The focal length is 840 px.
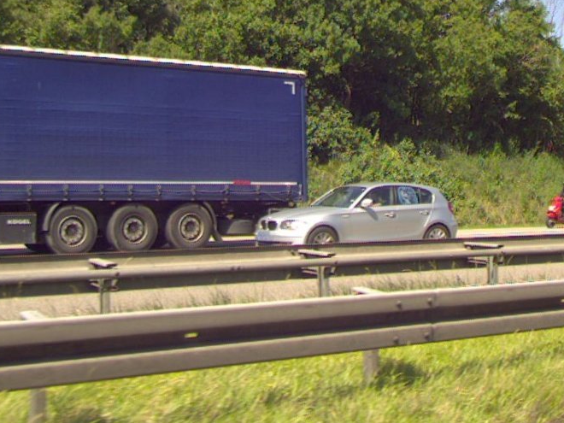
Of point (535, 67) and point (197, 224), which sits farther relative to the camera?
point (535, 67)

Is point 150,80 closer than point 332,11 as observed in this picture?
Yes

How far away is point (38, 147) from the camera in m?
16.4

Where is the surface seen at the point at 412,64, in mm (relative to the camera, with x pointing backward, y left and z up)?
(-44736, -6975, 7596)

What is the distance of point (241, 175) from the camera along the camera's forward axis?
18.9 metres

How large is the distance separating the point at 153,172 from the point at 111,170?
922mm

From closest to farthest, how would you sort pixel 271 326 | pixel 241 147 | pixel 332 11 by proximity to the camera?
pixel 271 326 → pixel 241 147 → pixel 332 11

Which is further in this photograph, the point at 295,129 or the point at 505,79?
the point at 505,79

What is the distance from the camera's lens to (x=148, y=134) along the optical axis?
1767 centimetres

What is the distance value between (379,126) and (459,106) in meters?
4.36

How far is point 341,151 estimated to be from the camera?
2028cm

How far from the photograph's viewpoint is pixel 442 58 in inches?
1555

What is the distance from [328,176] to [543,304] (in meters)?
14.8

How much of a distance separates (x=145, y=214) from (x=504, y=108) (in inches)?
1085

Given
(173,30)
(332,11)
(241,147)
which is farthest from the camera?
(332,11)

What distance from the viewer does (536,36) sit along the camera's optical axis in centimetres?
4160

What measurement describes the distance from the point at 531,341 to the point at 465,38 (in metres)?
34.5

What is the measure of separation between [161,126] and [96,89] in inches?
62.8

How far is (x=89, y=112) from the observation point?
17.0 metres

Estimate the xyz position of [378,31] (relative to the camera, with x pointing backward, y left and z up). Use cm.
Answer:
(-3604, -419, 749)

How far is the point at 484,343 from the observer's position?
5552 mm

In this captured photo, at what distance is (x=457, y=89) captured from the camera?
38.8 meters

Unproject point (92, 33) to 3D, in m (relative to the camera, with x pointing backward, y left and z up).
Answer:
(-32.54, 7.43, 6.70)
